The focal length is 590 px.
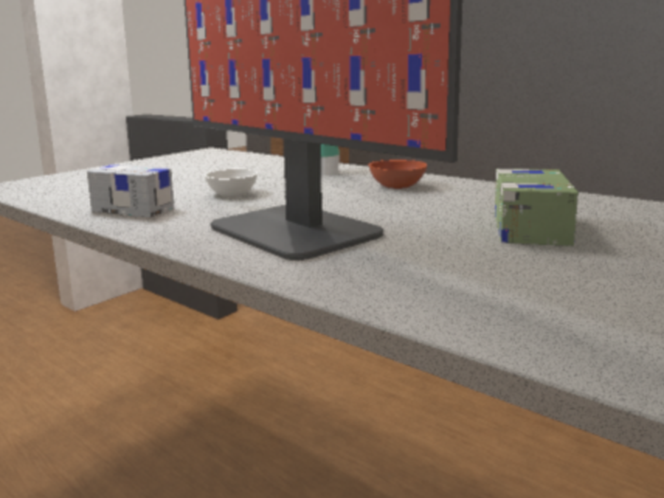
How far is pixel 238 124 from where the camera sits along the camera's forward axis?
0.888 m

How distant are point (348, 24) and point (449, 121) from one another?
18.0 centimetres

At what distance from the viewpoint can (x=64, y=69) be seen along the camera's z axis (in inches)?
84.46

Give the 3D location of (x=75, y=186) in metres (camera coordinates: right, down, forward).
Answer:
(-0.522, -0.126, 1.168)

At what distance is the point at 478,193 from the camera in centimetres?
105.3

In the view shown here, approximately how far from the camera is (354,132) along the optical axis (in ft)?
2.291

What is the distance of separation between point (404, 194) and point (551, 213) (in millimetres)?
337

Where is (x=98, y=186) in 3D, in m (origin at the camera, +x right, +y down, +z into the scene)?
(-0.386, -0.103, 0.951)

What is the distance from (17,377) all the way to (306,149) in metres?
1.588

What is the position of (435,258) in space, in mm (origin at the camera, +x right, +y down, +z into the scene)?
(125, 10, 726)

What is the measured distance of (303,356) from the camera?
6.663ft

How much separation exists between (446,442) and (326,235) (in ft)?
3.283

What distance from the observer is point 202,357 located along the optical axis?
2.025 meters

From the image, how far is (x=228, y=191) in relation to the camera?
103.8cm

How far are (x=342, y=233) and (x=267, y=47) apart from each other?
0.906 ft

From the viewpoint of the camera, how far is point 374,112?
66.6 cm

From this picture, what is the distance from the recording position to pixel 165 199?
95.5 cm
